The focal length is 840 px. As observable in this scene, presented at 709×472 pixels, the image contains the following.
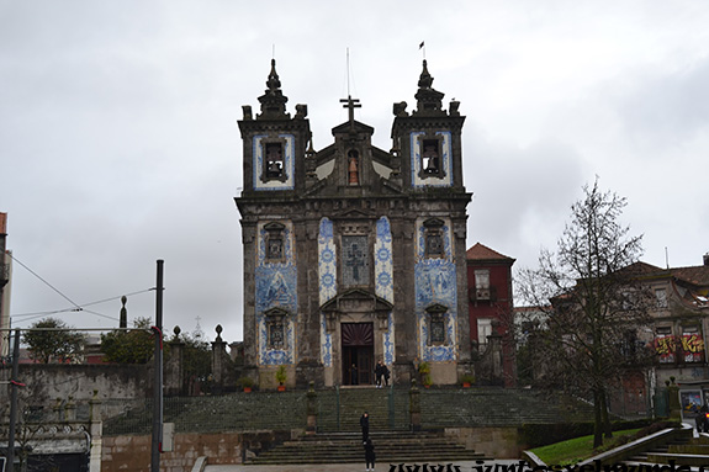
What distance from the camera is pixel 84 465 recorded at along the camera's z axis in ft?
108

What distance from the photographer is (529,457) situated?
27.0 m

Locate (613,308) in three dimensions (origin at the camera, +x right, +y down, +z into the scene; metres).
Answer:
(7.95, 2.23, 25.79)

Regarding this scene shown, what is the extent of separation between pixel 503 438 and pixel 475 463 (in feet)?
11.9

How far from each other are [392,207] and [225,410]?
14.6 meters

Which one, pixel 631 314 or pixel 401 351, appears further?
pixel 401 351

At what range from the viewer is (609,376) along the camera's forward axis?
25094 millimetres

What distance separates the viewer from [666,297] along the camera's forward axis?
4935cm

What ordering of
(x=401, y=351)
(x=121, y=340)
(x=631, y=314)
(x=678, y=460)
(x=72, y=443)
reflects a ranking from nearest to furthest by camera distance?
(x=678, y=460) < (x=631, y=314) < (x=72, y=443) < (x=401, y=351) < (x=121, y=340)

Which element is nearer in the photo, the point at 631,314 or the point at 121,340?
the point at 631,314

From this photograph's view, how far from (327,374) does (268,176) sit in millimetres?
10779

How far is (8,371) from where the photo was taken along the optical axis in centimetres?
4140

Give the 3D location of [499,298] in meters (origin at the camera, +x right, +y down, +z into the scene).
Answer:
(10.04, 4.34, 58.03)

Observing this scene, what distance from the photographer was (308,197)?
1692 inches

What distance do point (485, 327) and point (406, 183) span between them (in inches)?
675

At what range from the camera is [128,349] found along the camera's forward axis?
53.1 meters

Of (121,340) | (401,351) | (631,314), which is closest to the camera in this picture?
(631,314)

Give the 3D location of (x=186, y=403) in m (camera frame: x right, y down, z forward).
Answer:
(-6.97, 6.97, 35.02)

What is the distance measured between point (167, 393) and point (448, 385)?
13408 millimetres

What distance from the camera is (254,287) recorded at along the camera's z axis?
42.3m

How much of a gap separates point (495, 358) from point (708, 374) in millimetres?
13772

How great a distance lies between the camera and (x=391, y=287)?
4215 cm

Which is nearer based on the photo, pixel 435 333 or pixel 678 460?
pixel 678 460
